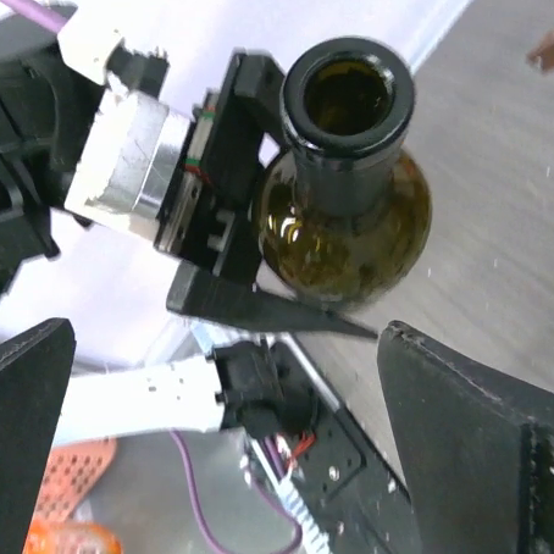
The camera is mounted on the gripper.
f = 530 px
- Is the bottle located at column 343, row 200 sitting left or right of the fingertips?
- right
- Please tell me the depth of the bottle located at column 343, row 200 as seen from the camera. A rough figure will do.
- about 6 inches
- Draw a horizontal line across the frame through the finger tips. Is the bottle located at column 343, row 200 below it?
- no
